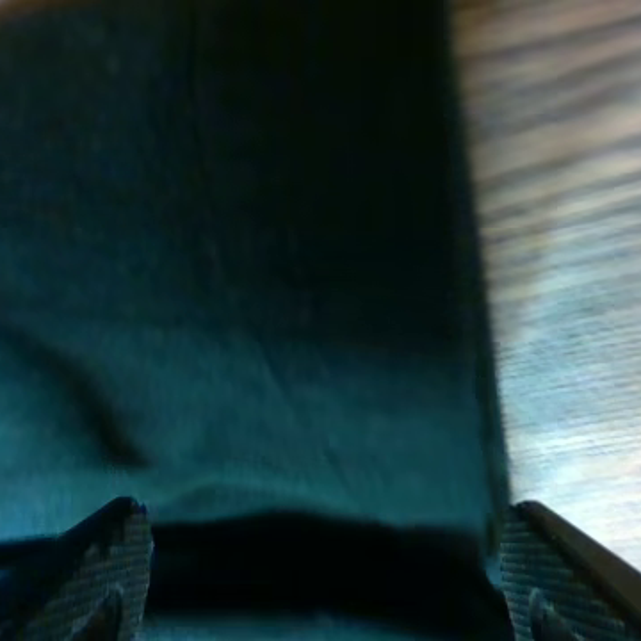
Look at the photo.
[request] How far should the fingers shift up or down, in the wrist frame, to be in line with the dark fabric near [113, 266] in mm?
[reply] Up by 44 millimeters
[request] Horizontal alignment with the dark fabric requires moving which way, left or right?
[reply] Left
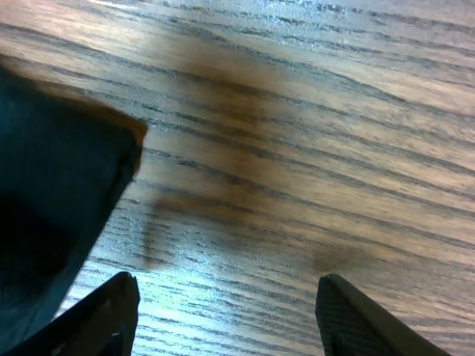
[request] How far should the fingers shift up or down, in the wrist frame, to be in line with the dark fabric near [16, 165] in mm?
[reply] Up by 33 millimeters
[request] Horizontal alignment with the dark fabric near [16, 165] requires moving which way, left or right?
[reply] Left
